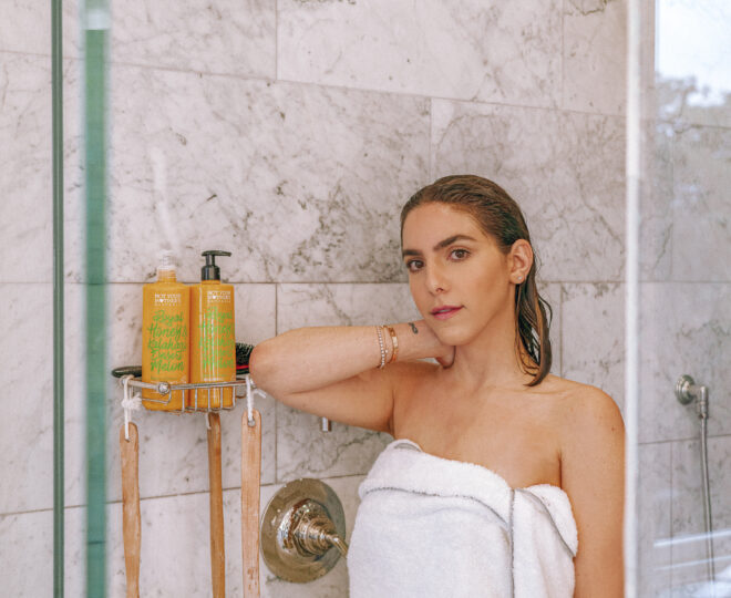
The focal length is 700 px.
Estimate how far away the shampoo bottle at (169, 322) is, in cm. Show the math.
Edges: (166, 251), (166, 411)
Real span ≈ 25.7 cm
Apparent span = 411 − 251 = 160 px
Distance from the camera = focal length × real span / apparent span = 700 × 25.7 / 160 = 112.4 cm
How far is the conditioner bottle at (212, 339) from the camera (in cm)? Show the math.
Edges: (215, 250), (212, 409)
Real span ≈ 26.0 cm
Apparent span = √((215 − 212)² + (409 − 250)²) = 159 px
Distance from the camera = focal length × real span / apparent span = 700 × 26.0 / 159 = 114.5 cm
